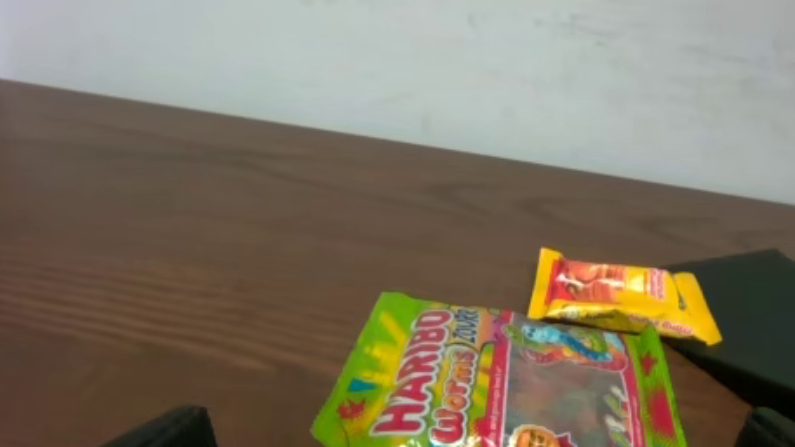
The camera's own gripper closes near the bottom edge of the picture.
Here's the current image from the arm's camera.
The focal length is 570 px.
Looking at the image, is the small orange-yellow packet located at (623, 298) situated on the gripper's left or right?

right

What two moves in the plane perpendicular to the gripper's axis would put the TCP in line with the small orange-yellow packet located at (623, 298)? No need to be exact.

right 0.10 metres and down 0.13 metres

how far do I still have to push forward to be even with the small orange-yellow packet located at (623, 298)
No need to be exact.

0.25 metres

